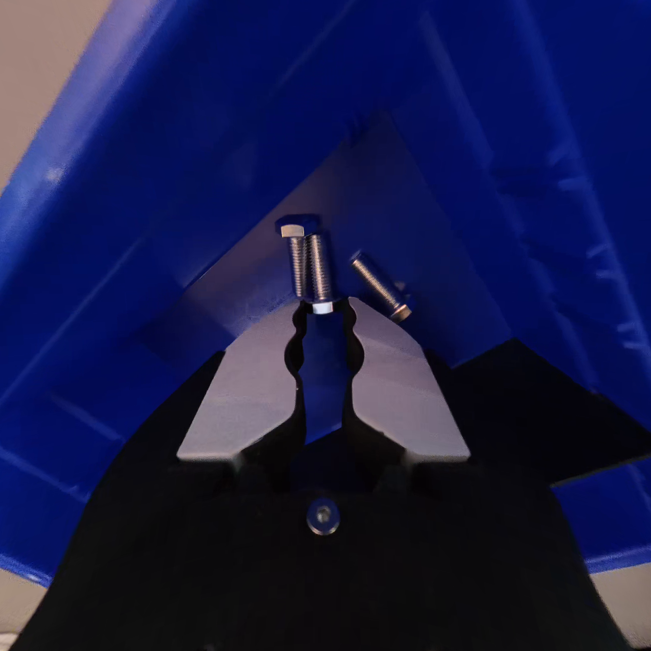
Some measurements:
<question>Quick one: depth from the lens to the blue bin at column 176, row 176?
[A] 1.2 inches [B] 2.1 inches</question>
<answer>[B]</answer>
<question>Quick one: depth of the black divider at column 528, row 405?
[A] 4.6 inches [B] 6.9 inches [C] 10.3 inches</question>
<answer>[A]</answer>
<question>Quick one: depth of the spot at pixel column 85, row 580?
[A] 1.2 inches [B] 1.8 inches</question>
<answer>[B]</answer>
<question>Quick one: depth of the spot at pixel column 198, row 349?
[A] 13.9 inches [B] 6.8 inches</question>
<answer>[B]</answer>
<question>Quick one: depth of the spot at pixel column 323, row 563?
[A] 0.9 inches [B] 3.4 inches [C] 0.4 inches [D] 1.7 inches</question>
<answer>[D]</answer>
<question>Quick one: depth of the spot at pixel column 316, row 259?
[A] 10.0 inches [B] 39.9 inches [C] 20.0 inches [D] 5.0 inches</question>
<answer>[D]</answer>
